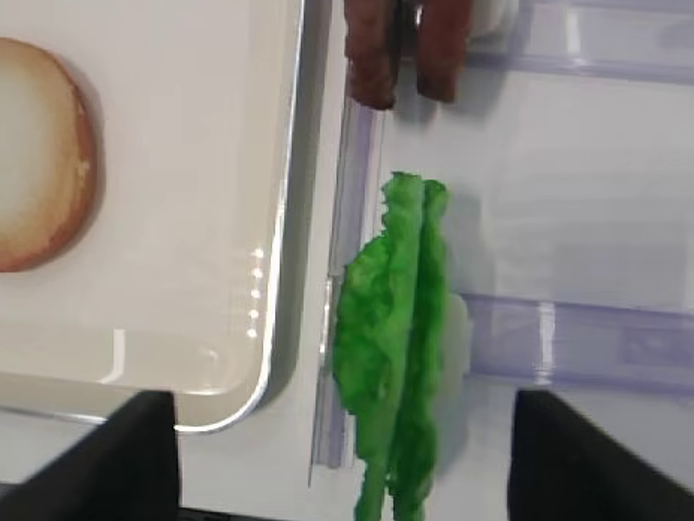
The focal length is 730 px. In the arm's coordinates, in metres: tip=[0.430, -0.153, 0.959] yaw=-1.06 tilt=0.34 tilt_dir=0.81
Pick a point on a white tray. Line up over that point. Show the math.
White tray: pixel (180, 42)
Going straight down, the gripper lands at: (366, 375)
Gap right in the picture ~ -0.088 m
Gap up in the picture ~ 0.117 m
Picture right, in the arm's axes = (cos(yaw), sin(yaw)) = (cos(-1.06), sin(-1.06)) = (0.489, -0.872)
Picture up, in the arm's axes = (-sin(yaw), cos(yaw)) = (0.872, 0.489)
Move = gap right * picture right + gap up * picture up = -0.088 * (0.489, -0.872) + 0.117 * (0.872, 0.489) = (0.059, 0.134) m
Goal = tip + move = (0.430, -0.153) + (0.059, 0.134) = (0.489, -0.019) m
Length of the move = sqrt(0.059**2 + 0.134**2) = 0.146 m
Lined up before the move (within 0.02 m)? 0.146 >= 0.02, so no
